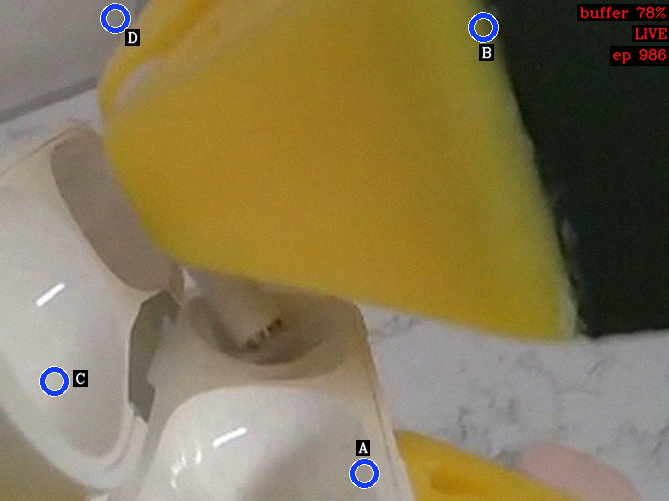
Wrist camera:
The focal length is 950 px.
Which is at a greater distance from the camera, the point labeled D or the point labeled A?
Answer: The point labeled D is farther.
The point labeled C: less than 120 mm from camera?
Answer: yes
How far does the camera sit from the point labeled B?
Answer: The point labeled B sits about 61 mm away.
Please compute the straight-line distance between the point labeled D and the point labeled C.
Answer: Approximately 833 mm.
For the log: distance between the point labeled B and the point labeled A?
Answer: The distance is about 31 mm.
